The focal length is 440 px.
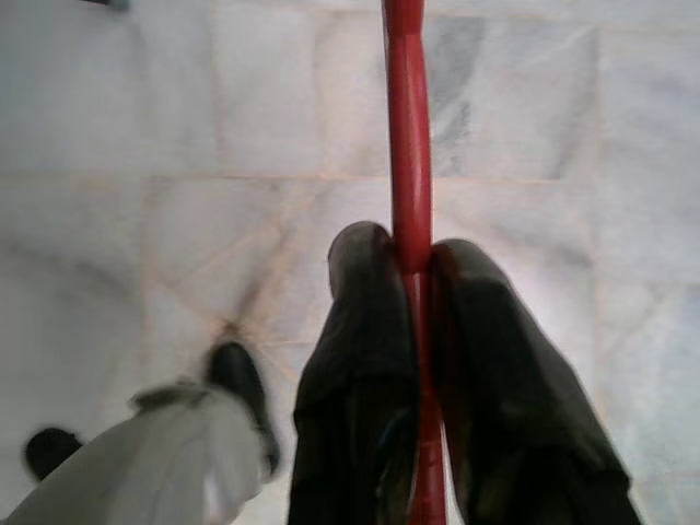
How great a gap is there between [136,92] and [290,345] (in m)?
0.42

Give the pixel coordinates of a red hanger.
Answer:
(410, 164)

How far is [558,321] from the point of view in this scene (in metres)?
0.67

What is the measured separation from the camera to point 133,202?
62.3 centimetres

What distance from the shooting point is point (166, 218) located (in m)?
0.62

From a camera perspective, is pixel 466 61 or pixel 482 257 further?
pixel 466 61

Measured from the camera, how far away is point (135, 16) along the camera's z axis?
2.074ft

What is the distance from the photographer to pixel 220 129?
2.082 ft

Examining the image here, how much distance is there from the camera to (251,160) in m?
0.64

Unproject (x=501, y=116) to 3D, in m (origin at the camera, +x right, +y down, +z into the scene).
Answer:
(0.227, -0.212, 0.672)

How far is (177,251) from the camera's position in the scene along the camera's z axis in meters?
0.62

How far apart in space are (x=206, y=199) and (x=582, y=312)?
1.917 ft

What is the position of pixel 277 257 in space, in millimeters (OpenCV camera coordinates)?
(-107, 2, 632)

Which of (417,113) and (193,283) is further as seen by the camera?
(193,283)

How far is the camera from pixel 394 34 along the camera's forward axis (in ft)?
0.29

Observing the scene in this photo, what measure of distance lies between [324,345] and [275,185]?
1.918 feet

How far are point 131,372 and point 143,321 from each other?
7.3 centimetres
